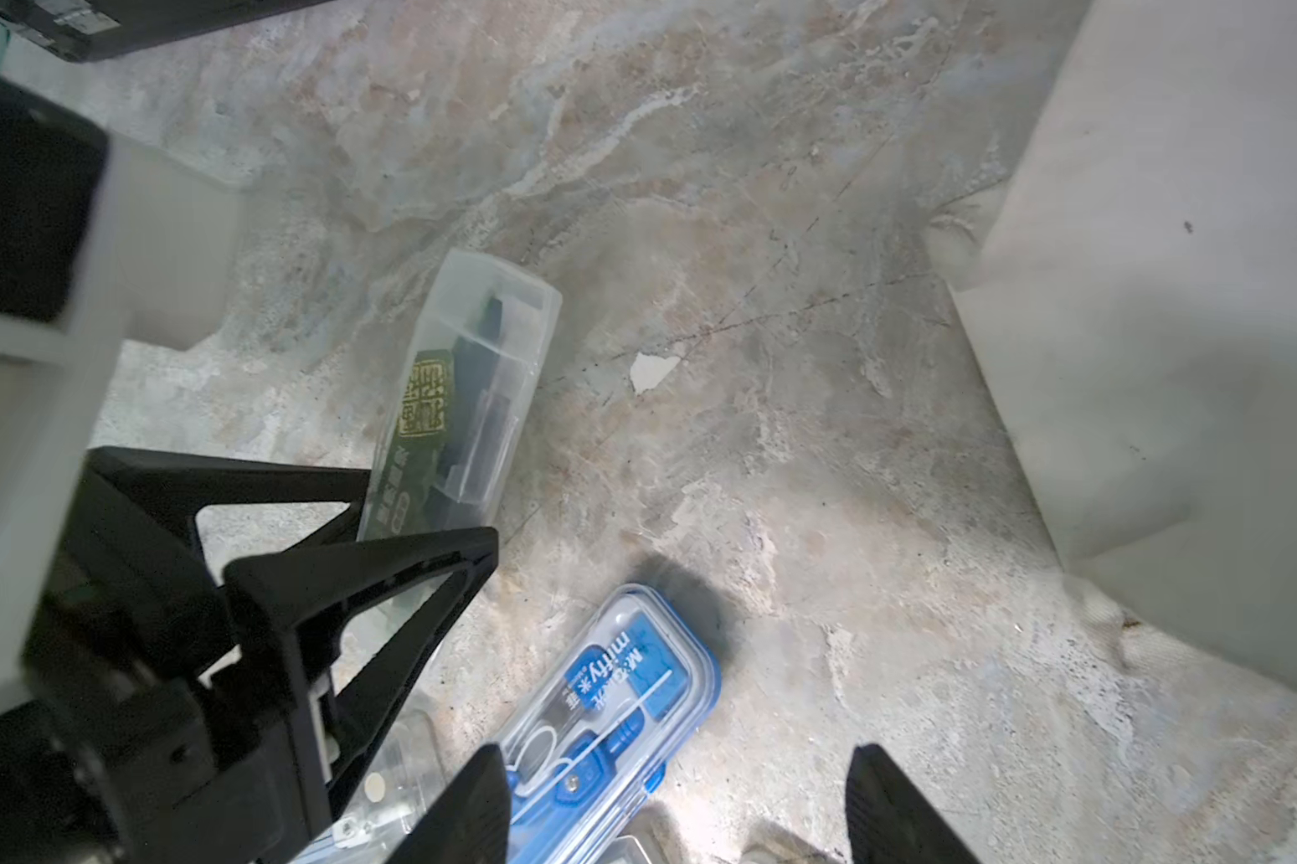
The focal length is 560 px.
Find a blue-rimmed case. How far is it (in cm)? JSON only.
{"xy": [595, 732], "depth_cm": 19.5}
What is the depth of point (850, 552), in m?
0.194
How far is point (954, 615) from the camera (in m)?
0.183
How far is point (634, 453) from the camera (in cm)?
22.2
